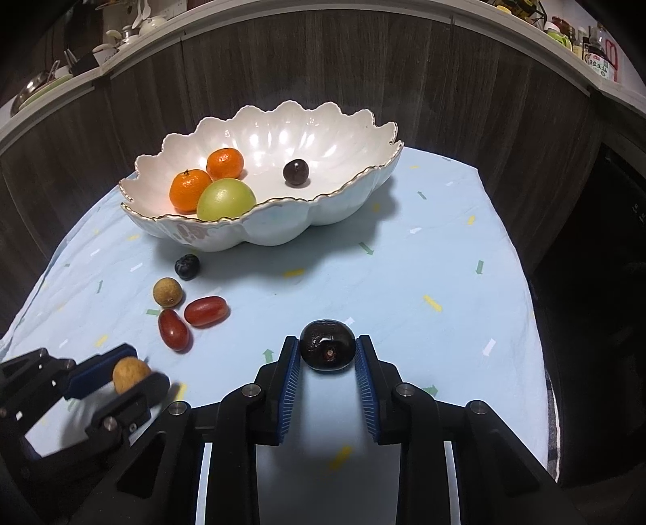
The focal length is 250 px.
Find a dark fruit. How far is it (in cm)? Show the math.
Pixel: (326, 345)
Edge pixels: (327, 319), (327, 370)
Size in pixels = 370 − 319 = 51 px
Actual size ≈ 2.6 cm
Distance from the camera = focal length × actual size / size in pixels = 250 × 2.6 / 51 = 12.7 cm
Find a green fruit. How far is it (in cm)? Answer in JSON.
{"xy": [227, 197], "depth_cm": 16.5}
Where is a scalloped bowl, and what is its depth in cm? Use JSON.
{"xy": [351, 155], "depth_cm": 26.2}
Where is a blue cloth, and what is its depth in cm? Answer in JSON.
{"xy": [422, 272], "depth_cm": 17.5}
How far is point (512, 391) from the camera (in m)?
0.110
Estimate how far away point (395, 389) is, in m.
0.078
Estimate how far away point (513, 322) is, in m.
0.139
